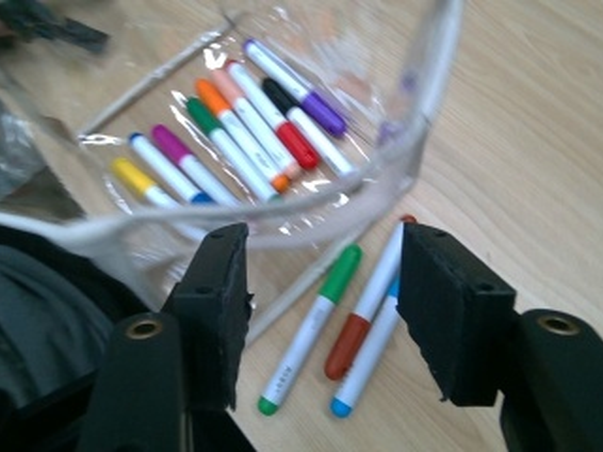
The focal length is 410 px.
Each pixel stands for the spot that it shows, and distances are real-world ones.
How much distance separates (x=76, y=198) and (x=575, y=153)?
42.3 cm

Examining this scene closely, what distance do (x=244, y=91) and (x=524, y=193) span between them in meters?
0.25

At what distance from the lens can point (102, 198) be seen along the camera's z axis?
0.34 m

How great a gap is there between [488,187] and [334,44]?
195 millimetres

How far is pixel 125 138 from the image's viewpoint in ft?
1.19

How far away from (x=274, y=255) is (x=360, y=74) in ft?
0.62

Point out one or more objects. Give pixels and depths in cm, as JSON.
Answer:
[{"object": "green marker", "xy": [309, 326], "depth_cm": 28.8}]

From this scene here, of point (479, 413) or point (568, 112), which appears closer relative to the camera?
point (479, 413)

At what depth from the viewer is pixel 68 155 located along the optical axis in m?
0.36

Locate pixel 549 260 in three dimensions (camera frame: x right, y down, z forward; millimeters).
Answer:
(188, 26, 315)

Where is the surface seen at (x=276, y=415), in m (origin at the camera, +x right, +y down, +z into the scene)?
(-0.018, 0.131, 0.282)

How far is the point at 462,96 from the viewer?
0.37m

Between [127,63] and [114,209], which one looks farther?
[127,63]

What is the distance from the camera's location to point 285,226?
12.81 inches

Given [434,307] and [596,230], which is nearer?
[434,307]

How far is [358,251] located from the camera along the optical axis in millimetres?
308

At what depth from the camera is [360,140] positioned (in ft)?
1.16

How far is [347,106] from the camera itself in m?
0.37
